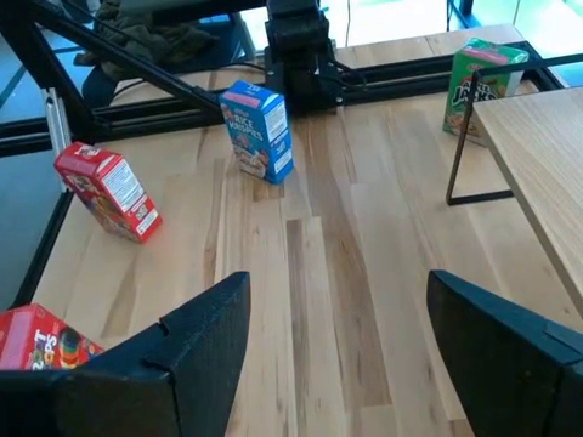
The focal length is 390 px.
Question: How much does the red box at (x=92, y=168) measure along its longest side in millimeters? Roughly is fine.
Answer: 136 millimetres end to end.

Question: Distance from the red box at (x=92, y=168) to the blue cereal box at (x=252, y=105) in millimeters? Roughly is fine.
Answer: About 188 millimetres apart.

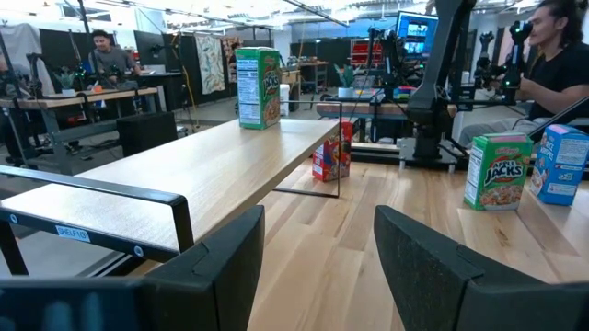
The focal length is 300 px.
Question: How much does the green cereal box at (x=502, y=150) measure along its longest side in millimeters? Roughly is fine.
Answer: 130 millimetres end to end.

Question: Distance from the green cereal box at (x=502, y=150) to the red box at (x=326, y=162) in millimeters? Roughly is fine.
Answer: About 311 millimetres apart.

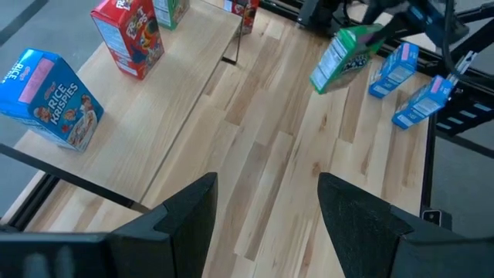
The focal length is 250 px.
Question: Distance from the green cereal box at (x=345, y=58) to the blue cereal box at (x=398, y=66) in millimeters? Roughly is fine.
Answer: About 246 millimetres apart.

